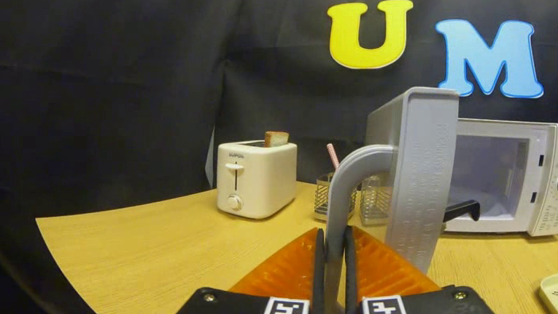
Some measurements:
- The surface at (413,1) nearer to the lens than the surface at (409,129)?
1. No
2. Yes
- 1. No
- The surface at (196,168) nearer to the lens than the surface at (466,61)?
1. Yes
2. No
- 2. No
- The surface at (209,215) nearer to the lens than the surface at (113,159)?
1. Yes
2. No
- 1. Yes
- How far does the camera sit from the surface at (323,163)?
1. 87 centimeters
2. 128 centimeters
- 1. 87 centimeters
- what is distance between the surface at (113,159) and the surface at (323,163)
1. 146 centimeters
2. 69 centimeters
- 2. 69 centimeters
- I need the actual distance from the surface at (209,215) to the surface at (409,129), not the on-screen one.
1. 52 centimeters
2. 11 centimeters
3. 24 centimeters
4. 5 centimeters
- 1. 52 centimeters
